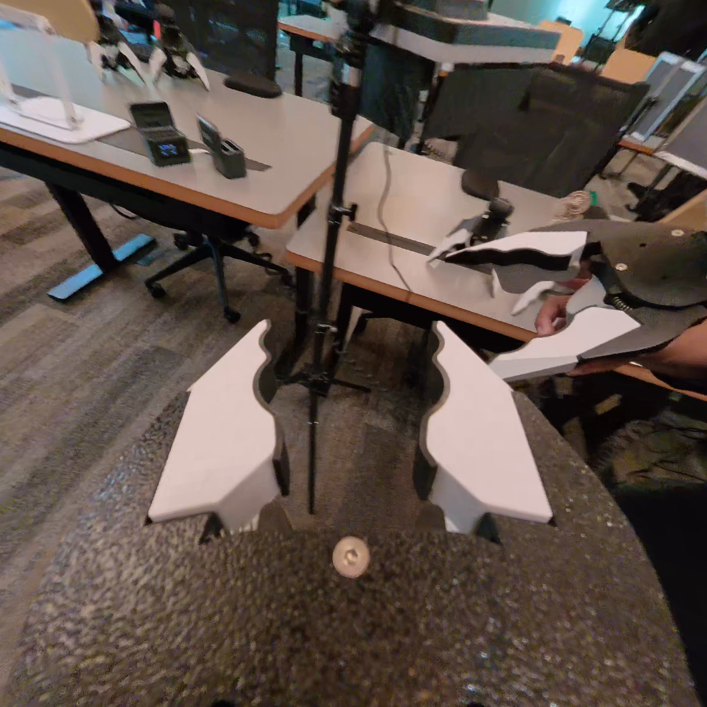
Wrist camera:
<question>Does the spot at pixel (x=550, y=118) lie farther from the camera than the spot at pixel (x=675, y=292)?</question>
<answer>Yes</answer>
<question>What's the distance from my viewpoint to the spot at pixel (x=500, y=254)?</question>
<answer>About 9.6 inches</answer>
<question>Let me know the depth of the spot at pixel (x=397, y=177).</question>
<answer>About 36.9 inches</answer>
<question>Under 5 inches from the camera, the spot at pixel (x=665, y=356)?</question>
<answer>No</answer>
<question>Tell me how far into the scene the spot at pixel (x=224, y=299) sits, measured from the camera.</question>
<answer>About 53.5 inches</answer>
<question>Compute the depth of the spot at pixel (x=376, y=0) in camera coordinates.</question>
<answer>About 12.5 inches</answer>
